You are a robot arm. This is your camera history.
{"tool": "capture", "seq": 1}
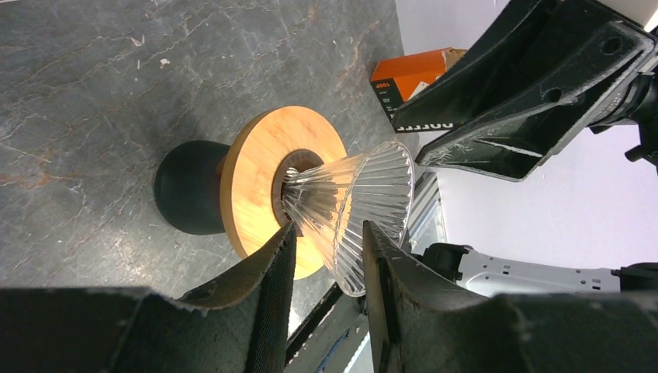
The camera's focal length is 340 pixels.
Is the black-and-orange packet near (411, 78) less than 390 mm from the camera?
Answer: no
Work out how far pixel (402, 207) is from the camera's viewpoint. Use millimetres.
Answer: 229
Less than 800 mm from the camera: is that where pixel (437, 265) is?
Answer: yes
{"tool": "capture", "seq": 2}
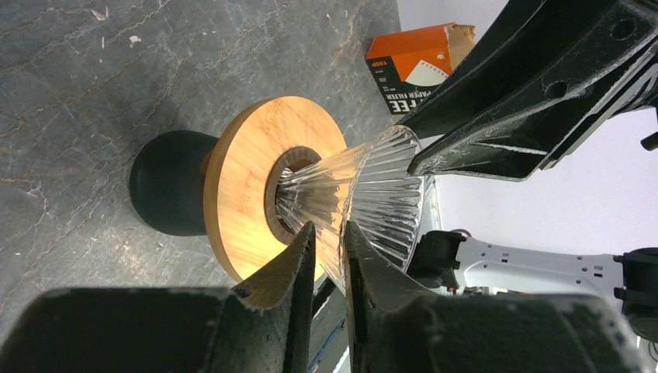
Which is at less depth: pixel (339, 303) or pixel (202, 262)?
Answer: pixel (202, 262)
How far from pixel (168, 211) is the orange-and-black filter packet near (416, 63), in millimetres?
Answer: 404
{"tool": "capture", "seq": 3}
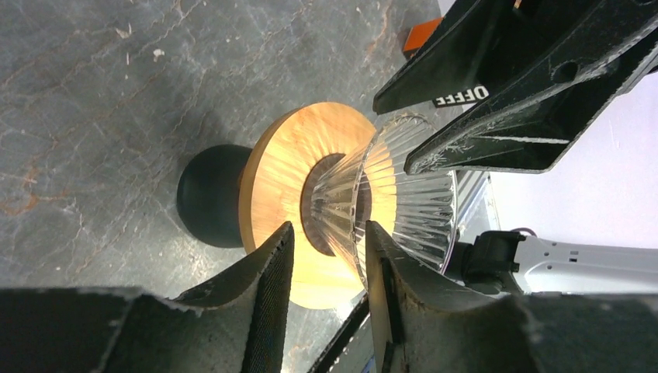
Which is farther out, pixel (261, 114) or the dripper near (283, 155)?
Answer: pixel (261, 114)
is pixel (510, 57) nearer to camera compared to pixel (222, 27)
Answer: yes
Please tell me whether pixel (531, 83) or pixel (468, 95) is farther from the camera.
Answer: pixel (468, 95)
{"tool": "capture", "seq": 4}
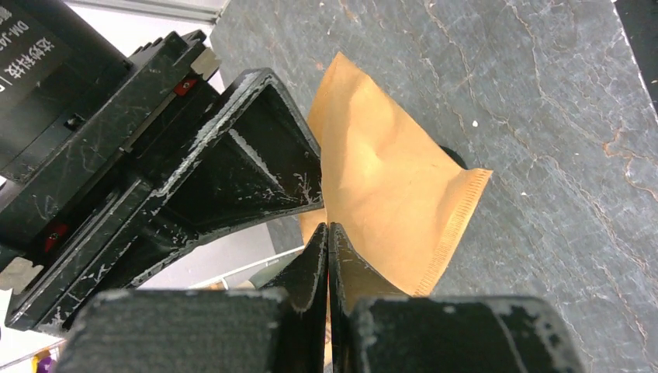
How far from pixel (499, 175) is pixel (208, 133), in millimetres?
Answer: 372
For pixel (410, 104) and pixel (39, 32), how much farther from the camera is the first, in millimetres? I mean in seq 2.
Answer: 371
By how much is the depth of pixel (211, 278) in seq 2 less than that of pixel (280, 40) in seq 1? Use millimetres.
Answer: 82
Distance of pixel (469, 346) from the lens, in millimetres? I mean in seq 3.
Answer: 45
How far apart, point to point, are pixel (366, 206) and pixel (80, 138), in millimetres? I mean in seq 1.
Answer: 219
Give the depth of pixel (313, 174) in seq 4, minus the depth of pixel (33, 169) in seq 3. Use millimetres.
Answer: -53
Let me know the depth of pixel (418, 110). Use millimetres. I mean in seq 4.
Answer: 455
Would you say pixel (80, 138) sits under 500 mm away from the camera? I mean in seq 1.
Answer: yes
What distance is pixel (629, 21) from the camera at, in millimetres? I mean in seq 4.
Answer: 291
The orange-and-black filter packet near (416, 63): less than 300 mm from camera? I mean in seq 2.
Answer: no
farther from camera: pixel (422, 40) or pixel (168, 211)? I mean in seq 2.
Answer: pixel (422, 40)
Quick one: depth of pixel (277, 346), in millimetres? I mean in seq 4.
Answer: 33
